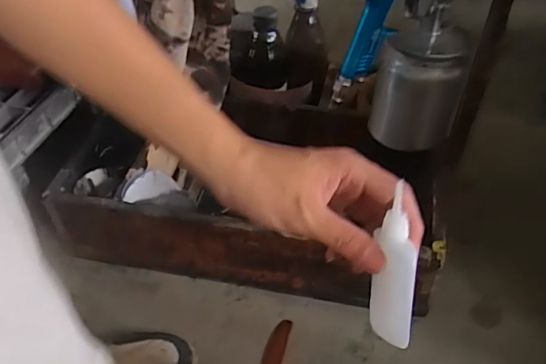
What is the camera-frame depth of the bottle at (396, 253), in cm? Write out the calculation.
Opposite edges: (401, 180), (388, 344)
Actual size across the line of sight ≈ 10.7 cm
Apparent size = √((401 − 388)² + (344 − 180)²) = 165 px
Focal length ≈ 510 px
Depth = focal length × actual size ÷ apparent size = 510 × 10.7 ÷ 165 = 33.1 cm
